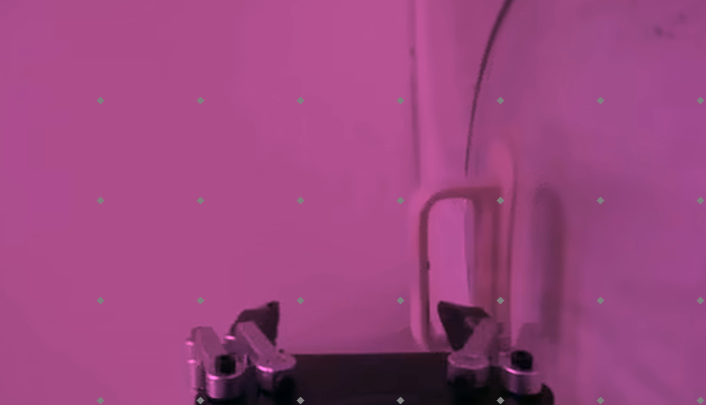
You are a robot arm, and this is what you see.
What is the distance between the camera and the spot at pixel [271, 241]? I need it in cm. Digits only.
64.2
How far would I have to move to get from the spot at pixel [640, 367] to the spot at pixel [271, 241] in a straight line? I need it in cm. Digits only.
52.4
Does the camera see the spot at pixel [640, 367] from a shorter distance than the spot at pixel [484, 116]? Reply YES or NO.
YES
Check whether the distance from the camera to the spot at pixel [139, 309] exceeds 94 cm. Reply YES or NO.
NO
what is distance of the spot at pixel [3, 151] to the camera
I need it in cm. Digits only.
60.9
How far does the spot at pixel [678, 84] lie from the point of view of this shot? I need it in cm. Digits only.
14.3
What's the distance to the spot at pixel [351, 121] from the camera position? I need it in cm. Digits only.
61.0
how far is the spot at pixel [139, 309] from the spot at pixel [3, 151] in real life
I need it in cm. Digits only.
29.5
